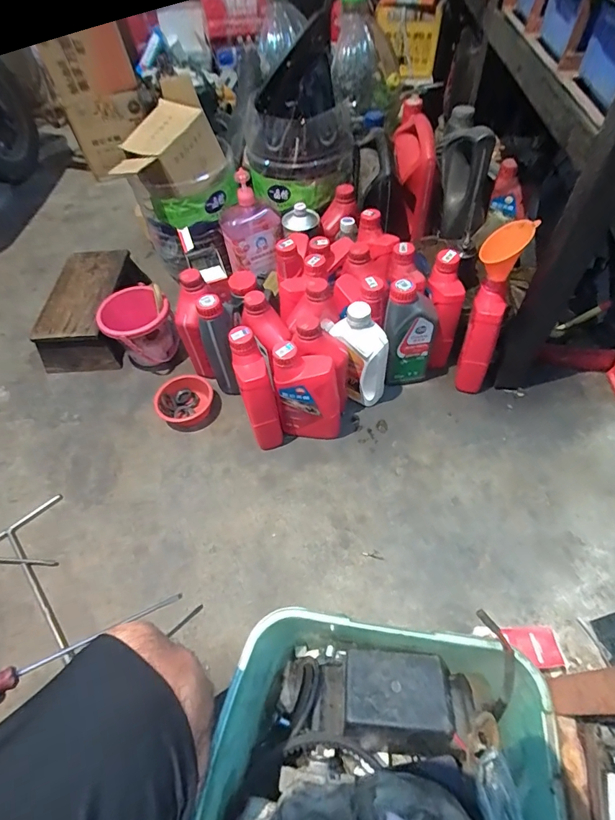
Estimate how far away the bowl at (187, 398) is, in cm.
85.8
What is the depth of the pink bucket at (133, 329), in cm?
91.8
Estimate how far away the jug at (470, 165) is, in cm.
100.6
